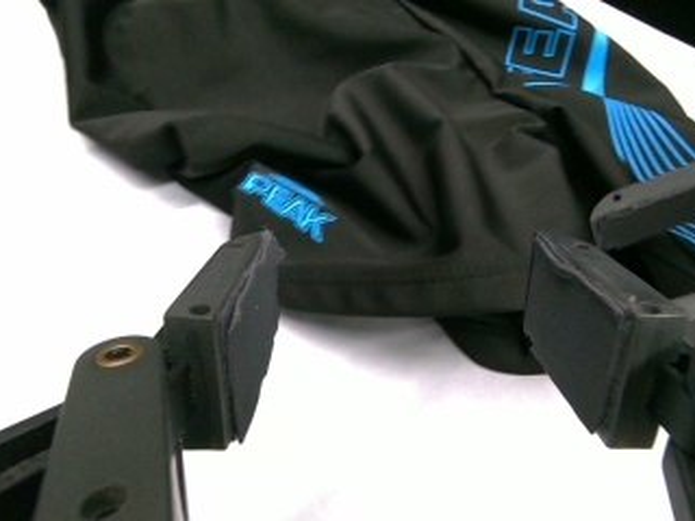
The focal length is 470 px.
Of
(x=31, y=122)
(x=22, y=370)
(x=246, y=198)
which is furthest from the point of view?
(x=31, y=122)

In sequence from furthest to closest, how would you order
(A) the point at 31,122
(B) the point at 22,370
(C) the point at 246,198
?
(A) the point at 31,122, (C) the point at 246,198, (B) the point at 22,370

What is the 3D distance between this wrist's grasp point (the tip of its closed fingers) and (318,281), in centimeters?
5.6

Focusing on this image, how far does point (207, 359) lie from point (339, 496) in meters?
0.086

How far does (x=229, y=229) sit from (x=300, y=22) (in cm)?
12.6

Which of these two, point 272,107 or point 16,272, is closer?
point 16,272

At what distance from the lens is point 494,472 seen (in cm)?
14.7

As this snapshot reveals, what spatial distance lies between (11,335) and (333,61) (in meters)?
0.184

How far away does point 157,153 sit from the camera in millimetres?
196

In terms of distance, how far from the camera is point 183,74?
0.229 m

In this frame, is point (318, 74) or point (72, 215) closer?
point (72, 215)

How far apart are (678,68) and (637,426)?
0.421 meters

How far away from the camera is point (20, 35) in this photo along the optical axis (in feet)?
0.841

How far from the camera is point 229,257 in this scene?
9.2 cm

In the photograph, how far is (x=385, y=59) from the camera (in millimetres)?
245

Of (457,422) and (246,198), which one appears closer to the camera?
(457,422)

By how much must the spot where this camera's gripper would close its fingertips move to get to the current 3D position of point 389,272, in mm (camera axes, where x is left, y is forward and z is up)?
(1, 45, 3)

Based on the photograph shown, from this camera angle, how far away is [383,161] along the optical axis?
199 millimetres

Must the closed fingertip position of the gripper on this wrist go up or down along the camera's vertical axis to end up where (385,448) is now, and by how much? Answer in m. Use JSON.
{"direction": "down", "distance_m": 0.051}

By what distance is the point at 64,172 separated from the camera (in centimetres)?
19.9

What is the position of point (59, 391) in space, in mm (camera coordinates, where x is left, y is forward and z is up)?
(85, 144, -39)

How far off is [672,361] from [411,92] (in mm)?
180

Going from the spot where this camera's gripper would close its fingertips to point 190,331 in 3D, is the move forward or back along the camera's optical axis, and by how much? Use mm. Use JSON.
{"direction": "back", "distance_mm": 42}

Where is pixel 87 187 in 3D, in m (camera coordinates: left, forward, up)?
(0.105, 0.196, 0.030)

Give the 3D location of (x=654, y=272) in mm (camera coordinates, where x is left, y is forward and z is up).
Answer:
(-129, 190, -5)

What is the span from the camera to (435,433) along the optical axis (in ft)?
0.498
